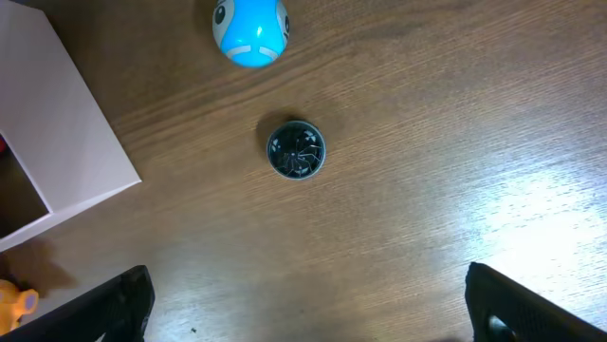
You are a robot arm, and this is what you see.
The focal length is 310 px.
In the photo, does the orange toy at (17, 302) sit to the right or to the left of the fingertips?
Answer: Left.
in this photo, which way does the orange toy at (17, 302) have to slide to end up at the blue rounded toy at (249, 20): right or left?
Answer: Right.
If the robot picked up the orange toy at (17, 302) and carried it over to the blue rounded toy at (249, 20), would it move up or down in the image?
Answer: Up.
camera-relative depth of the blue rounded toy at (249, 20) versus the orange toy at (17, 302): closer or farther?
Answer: Closer.
